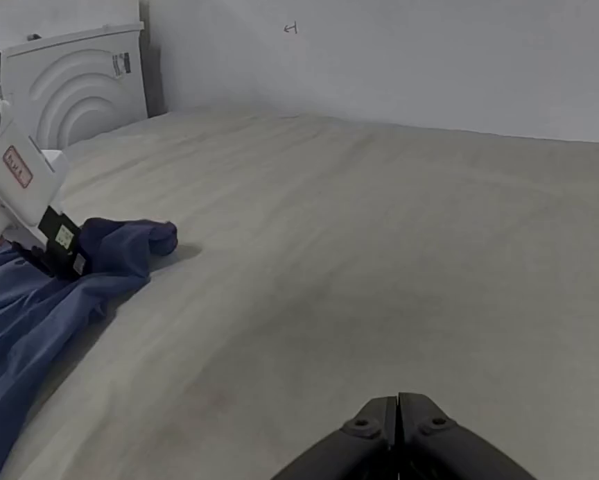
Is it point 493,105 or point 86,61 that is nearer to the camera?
point 493,105

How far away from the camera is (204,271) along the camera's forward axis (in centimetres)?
42.1

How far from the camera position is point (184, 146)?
0.876 metres

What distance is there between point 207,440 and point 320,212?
1.083 feet

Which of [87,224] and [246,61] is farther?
[246,61]

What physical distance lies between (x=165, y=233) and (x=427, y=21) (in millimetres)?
878

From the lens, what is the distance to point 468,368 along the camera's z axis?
0.267 m

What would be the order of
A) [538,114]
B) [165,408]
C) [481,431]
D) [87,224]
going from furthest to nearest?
[538,114] > [87,224] > [165,408] > [481,431]

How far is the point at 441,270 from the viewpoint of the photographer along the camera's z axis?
377 mm

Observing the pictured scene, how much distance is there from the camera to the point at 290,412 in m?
0.261

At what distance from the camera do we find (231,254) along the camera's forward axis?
17.45 inches

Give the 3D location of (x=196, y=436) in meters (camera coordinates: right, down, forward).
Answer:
(-0.077, 0.133, 0.250)

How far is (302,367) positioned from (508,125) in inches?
35.79

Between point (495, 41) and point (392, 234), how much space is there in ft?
2.394

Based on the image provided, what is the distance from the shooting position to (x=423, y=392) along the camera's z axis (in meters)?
0.257

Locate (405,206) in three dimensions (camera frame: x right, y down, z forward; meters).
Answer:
(0.142, -0.045, 0.513)

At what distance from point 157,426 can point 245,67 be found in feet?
4.025

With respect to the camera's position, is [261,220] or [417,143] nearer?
[261,220]

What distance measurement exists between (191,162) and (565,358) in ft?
2.329

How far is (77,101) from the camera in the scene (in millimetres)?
1141

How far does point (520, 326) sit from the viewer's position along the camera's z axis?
293 millimetres

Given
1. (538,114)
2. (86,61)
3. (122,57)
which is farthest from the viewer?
(122,57)

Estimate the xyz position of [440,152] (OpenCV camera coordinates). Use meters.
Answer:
(0.268, -0.170, 0.715)
